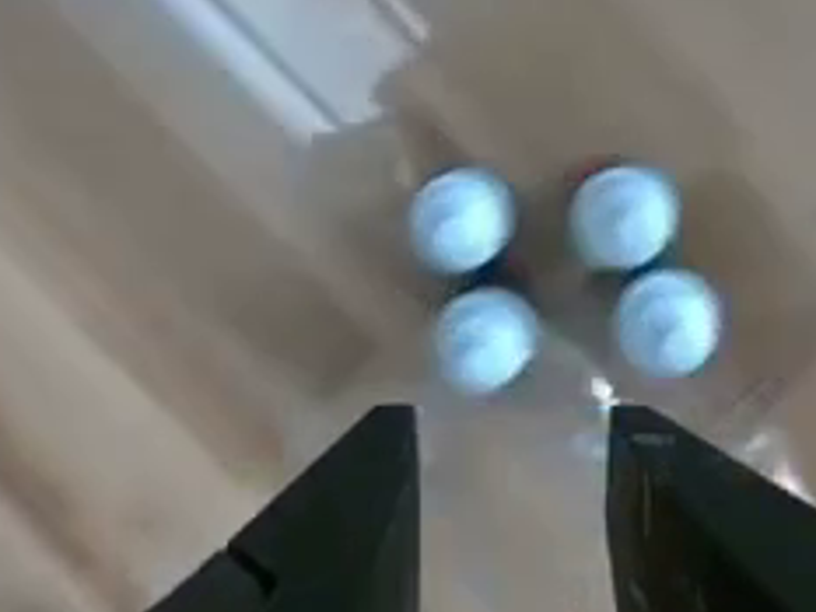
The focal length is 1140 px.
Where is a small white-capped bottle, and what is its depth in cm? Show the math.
Position in the image: (670, 306)
Opposite edges: (667, 271), (667, 375)
Apparent span = 375 - 271 = 104 px
Actual span ~ 1.9 cm
Distance from the camera = focal length * actual span / apparent span = 1140 * 1.9 / 104 = 20.8 cm
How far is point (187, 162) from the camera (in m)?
0.245
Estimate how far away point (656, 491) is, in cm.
8.6
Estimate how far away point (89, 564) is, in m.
0.259
